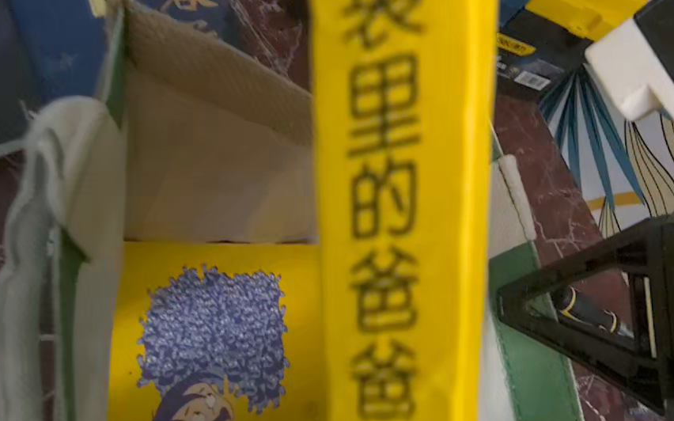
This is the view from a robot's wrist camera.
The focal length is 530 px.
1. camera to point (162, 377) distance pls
32.7 cm
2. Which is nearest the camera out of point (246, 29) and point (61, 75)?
point (61, 75)
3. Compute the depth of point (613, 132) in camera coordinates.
64.6 cm
